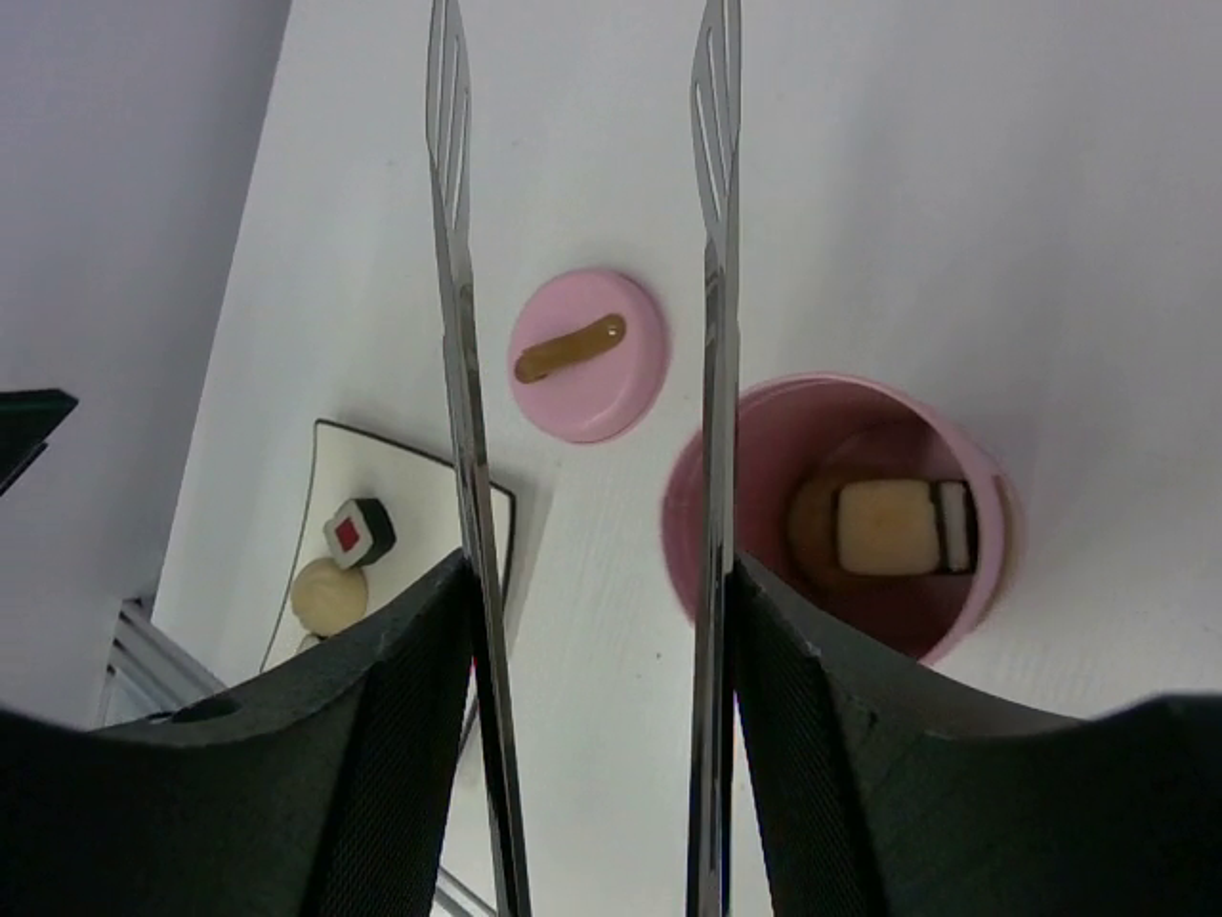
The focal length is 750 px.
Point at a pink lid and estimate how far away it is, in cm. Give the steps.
Location: (587, 402)
Edges: (588, 270), (588, 442)
Apparent span = 442 - 270 = 172 px
True span ≈ 10.4 cm
Depth = focal length * true span / apparent span = 750 * 10.4 / 172 = 45.3 cm
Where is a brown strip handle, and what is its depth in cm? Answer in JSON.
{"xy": [600, 335], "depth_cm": 43.7}
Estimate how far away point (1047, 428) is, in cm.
33.4
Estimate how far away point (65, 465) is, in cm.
69.5
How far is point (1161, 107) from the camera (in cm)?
32.0
